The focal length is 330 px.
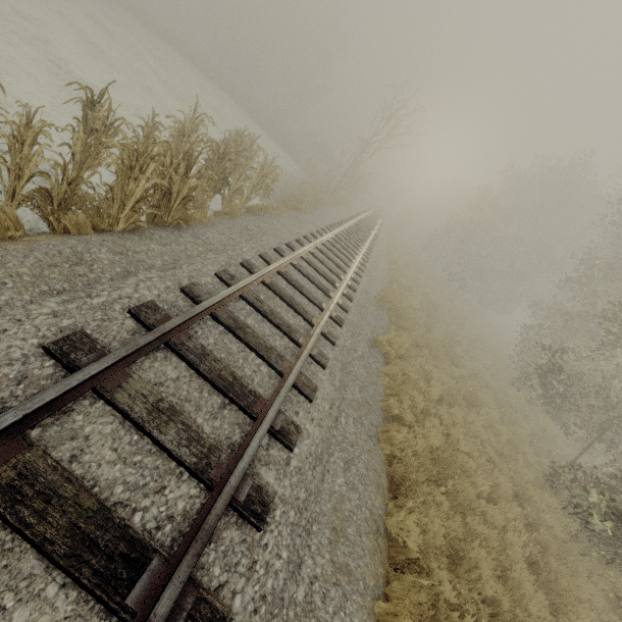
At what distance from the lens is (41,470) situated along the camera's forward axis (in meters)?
2.18

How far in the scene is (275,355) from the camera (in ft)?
16.1

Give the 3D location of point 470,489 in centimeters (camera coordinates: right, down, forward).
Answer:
(313, 352, 648)

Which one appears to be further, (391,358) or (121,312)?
(391,358)

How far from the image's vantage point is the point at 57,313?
3.19m

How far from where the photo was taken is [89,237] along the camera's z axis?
4.56 metres

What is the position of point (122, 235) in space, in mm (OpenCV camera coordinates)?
(-2936, -1188, 5038)

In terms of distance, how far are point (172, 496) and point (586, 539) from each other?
11.1 m

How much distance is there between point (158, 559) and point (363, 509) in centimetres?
267

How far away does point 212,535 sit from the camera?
264 centimetres

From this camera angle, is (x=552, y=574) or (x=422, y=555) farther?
(x=552, y=574)

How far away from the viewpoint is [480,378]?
571 inches

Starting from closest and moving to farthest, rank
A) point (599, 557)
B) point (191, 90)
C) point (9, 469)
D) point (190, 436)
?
point (9, 469) < point (190, 436) < point (599, 557) < point (191, 90)

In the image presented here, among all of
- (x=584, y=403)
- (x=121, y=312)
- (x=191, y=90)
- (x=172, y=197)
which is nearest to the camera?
(x=121, y=312)

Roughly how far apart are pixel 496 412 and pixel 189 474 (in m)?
11.3

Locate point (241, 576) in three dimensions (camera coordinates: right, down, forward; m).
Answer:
(-0.55, 2.08, 2.56)

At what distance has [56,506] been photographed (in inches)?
82.8

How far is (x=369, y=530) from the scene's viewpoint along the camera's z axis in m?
4.01

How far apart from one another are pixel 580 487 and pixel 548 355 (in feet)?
14.7

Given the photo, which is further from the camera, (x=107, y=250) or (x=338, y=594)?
(x=107, y=250)

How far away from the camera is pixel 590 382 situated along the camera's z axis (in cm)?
1196
